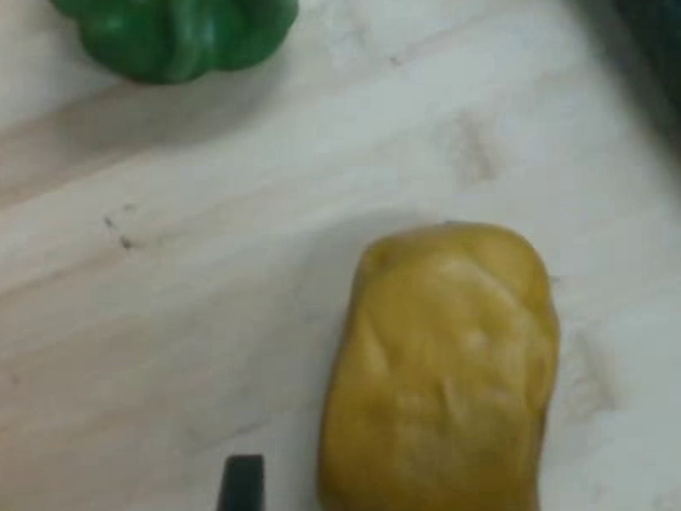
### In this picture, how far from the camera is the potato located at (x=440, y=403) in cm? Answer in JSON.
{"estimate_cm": 22.7}

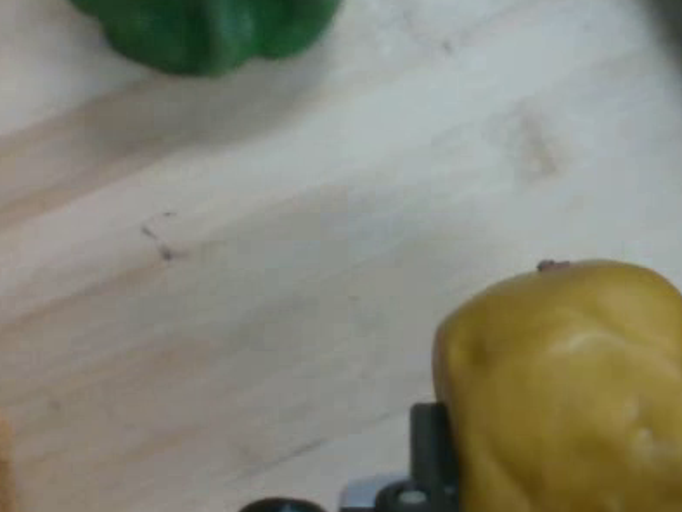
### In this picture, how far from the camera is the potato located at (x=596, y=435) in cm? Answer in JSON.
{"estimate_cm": 15.0}

